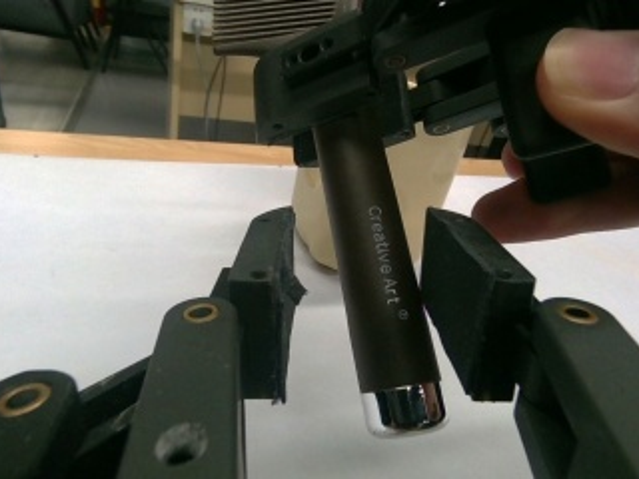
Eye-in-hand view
Is the cup at pixel (422, 188) set back farther from the camera than the point at (200, 104)?
=> no
Is the point at (68, 336) set back farther from the camera than the handle at pixel (380, 270)?
=> yes
Is the chrome cap at pixel (406, 410) set back farther from the camera than the point at (464, 432)?
=> no
